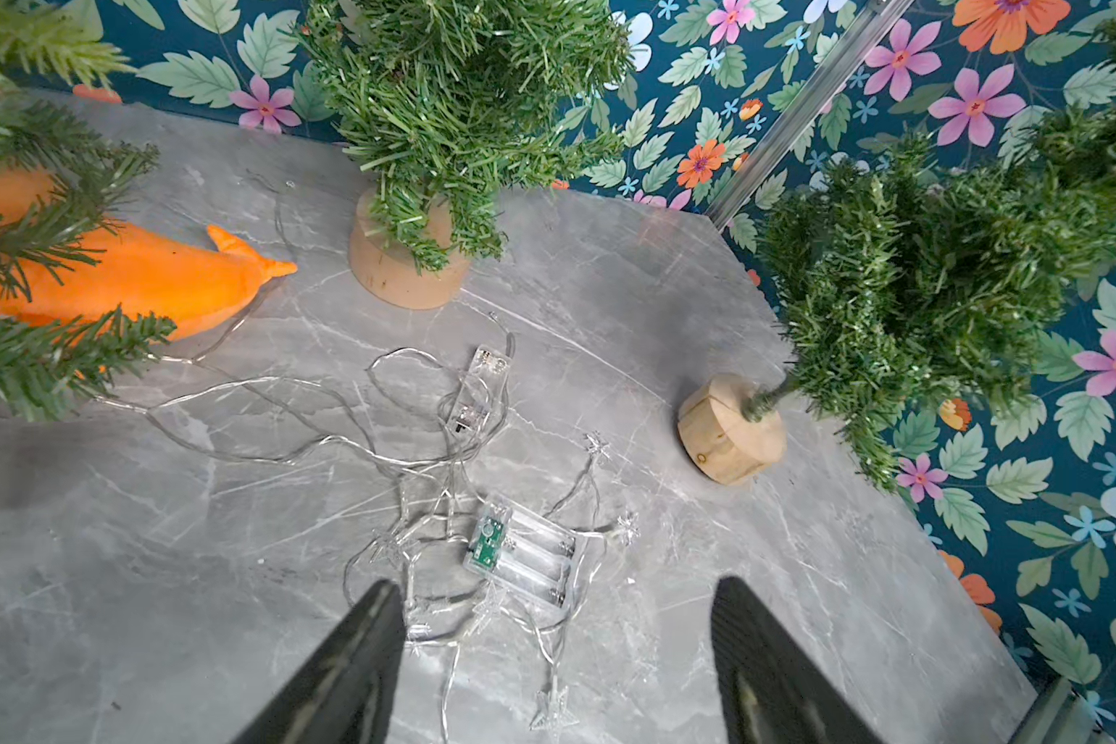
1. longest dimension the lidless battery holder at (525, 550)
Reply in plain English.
Tip to tip, the lidless battery holder at (525, 550) measures about 3.1 inches.
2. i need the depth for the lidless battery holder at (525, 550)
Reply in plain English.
The lidless battery holder at (525, 550) is at a depth of 14.0 inches.
